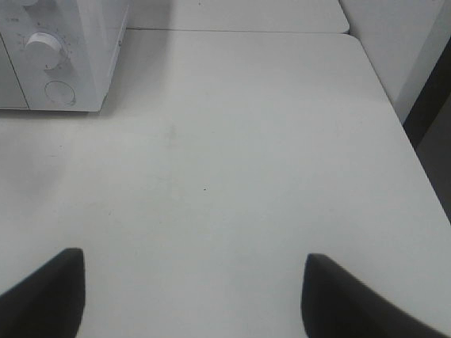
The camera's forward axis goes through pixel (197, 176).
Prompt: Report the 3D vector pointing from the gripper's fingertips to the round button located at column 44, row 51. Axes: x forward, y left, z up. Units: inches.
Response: [12.2, 6.5, 6.5]

